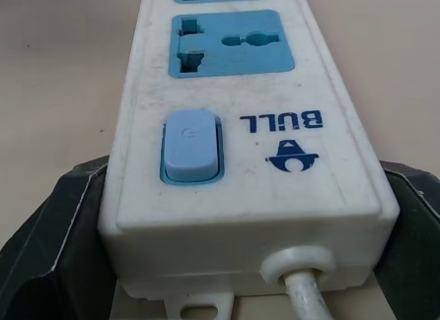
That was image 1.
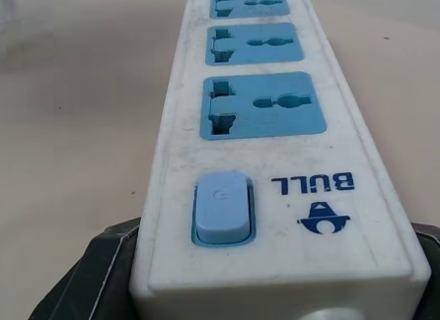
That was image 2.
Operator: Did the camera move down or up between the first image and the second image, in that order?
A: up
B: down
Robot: A: up
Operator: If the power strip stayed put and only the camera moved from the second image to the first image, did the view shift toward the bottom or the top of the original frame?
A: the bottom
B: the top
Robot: A: the bottom
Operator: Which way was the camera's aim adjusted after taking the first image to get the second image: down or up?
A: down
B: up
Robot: B: up
